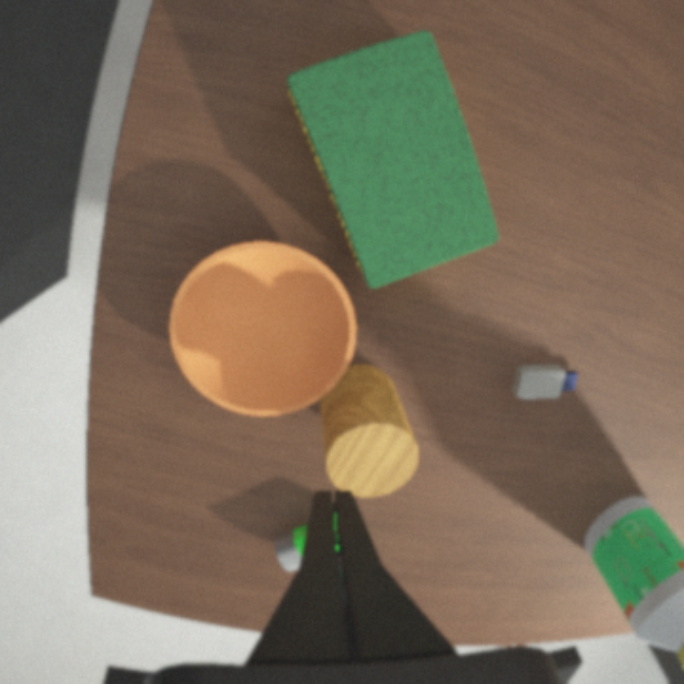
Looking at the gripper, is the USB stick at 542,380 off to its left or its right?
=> right
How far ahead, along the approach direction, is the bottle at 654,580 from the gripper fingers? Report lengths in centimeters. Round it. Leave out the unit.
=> 4
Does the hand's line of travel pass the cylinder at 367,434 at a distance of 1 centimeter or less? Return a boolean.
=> False
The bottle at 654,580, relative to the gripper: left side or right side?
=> right
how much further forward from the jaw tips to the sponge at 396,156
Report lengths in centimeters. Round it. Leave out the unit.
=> 8
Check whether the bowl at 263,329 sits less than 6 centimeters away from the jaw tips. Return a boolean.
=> False
